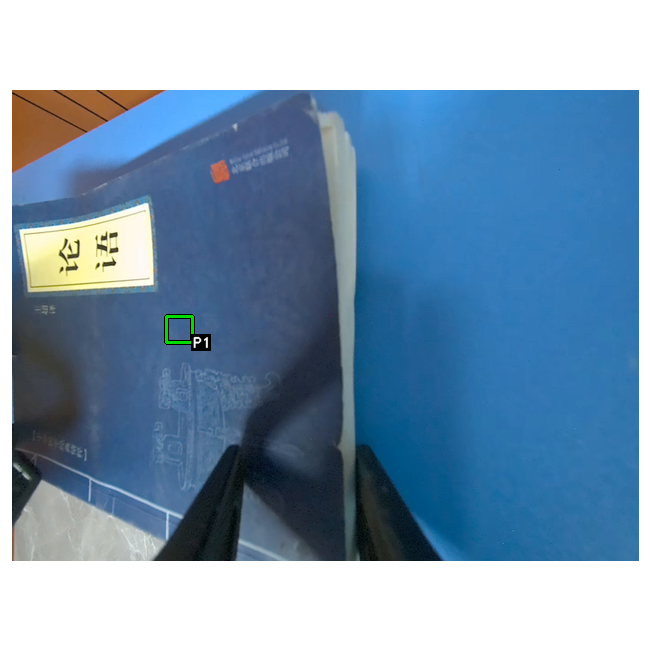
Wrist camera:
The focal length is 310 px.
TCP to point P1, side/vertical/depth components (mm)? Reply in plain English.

You'd move 39 millimeters left, 28 millimeters up and 26 millimeters forward.

